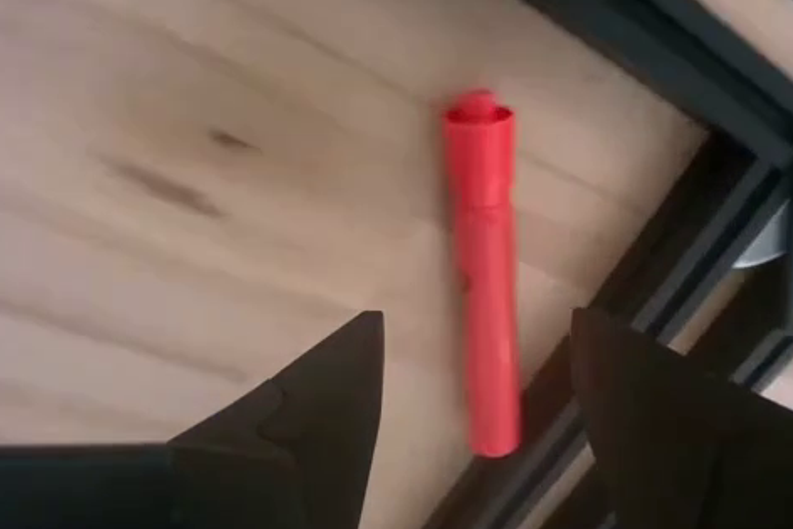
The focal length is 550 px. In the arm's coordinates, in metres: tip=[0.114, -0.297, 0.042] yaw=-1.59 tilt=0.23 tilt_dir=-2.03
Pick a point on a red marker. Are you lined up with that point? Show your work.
Red marker: pixel (477, 123)
Going straight down, the gripper lands at: (423, 214)
Offset right in the image ≈ 0.011 m
Offset up in the image ≈ 0.030 m
Image right, in the arm's axes = (cos(yaw), sin(yaw)) = (cos(-1.59), sin(-1.59)) = (-0.019, -1.000)
Image up, in the arm's axes = (-sin(yaw), cos(yaw)) = (1.000, -0.019)
Move = offset right * image right + offset up * image up = 0.011 * (-0.019, -1.000) + 0.030 * (1.000, -0.019) = (0.030, -0.012) m
Target = tip + move = (0.114, -0.297) + (0.030, -0.012) = (0.144, -0.309) m
Distance to move = sqrt(0.030^2 + (-0.012)^2) = 0.032 m
Lined up (within 0.02 m)? 0.032 >= 0.02, so no
